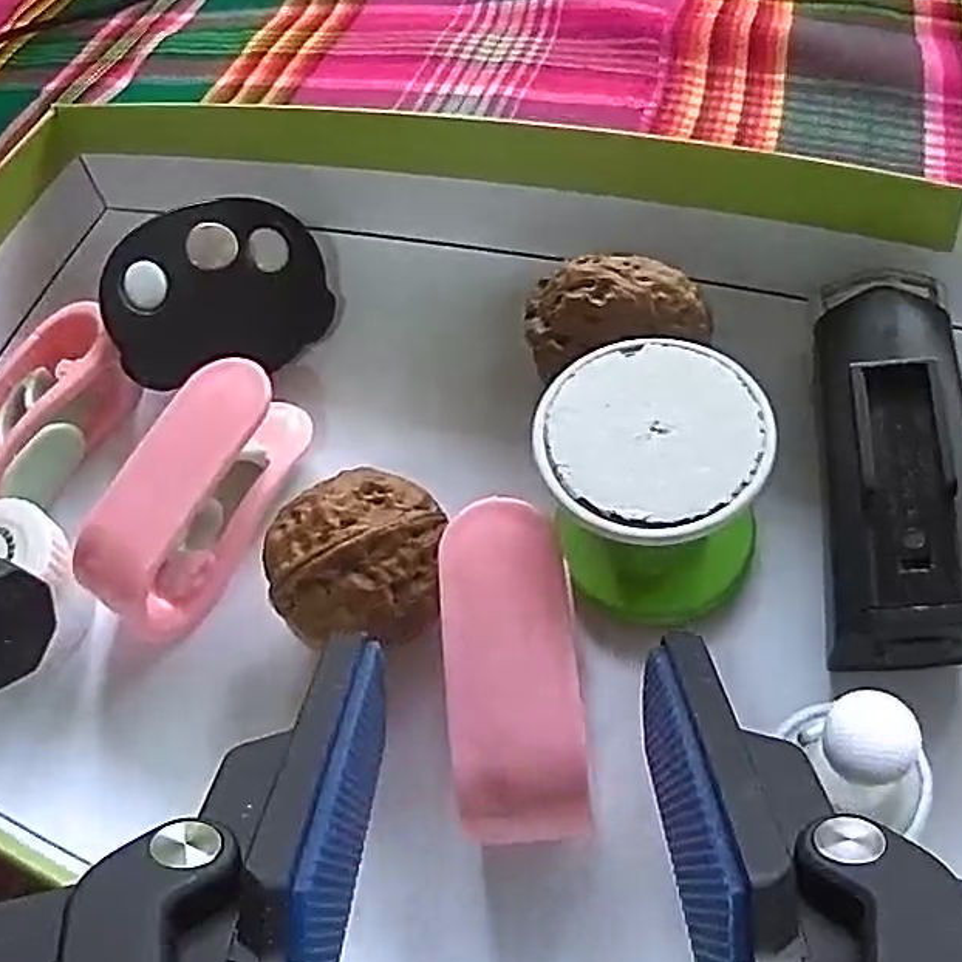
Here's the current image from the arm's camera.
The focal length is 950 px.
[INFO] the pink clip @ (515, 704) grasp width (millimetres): 18
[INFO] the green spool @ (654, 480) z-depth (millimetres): 126
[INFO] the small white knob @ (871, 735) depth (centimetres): 10.2
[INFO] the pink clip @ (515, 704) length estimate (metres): 0.048
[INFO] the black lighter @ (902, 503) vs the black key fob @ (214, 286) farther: black key fob
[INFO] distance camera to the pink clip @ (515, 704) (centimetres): 11.8
